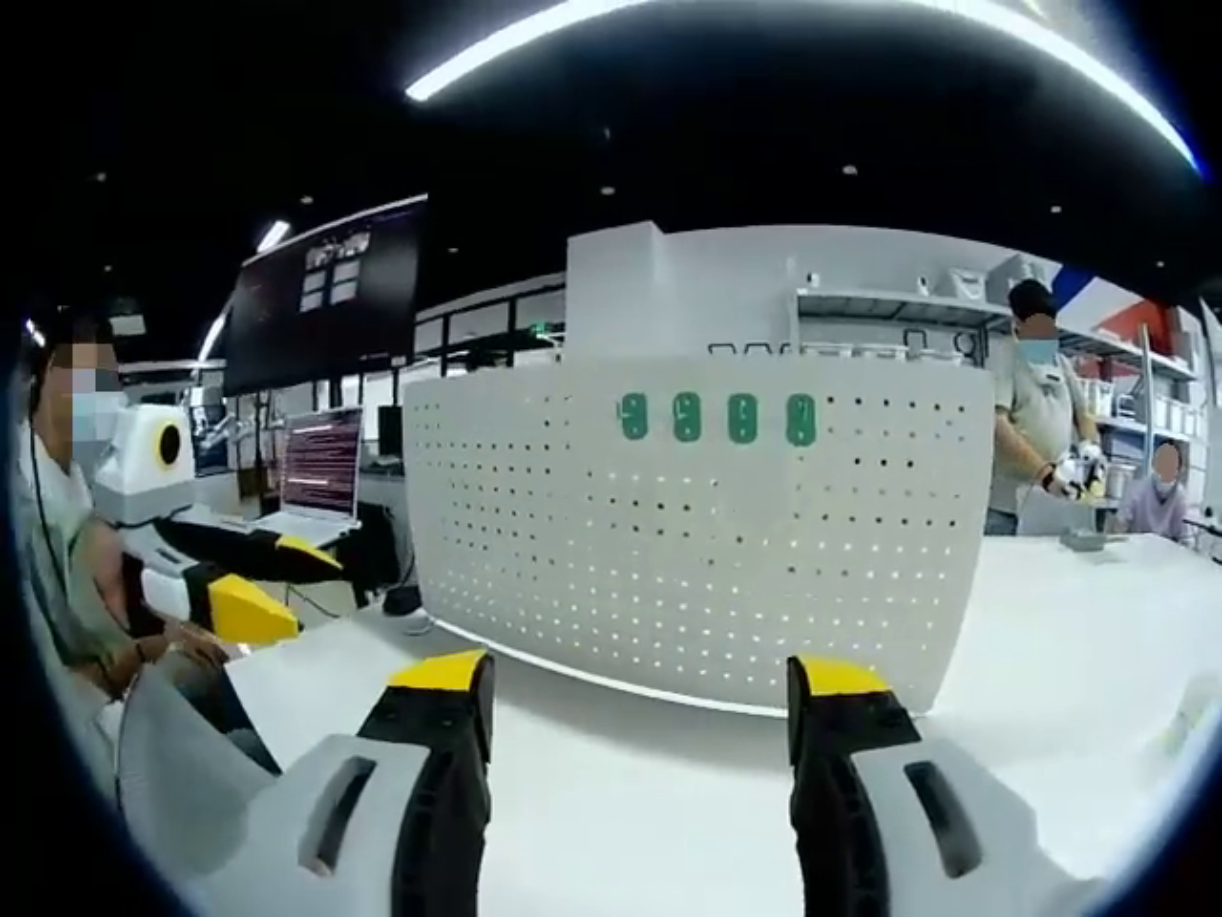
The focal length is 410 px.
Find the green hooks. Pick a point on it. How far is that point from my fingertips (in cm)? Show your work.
Where the fingertips would meet: pixel (668, 634), depth ≈ 12.8 cm
Green hooks: pixel (743, 419), depth ≈ 34.5 cm
Ahead = object depth - fingertip depth = 34.5 - 12.8 = 21.7 cm
Right of the fingertips ≈ 8.4 cm
Down from the fingertips ≈ -10.0 cm
Straight-line distance = sqrt(ahead^2 + right^2 + down^2) = sqrt(21.7^2 + 8.4^2 + (-10.0)^2) = 25.3 cm
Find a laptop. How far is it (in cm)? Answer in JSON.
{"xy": [316, 469], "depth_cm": 69.4}
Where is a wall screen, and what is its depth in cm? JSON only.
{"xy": [325, 295], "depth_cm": 57.2}
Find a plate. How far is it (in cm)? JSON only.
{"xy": [707, 547], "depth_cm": 37.3}
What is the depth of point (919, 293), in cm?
174.3
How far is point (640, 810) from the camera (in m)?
0.246
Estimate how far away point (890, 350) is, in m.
1.833
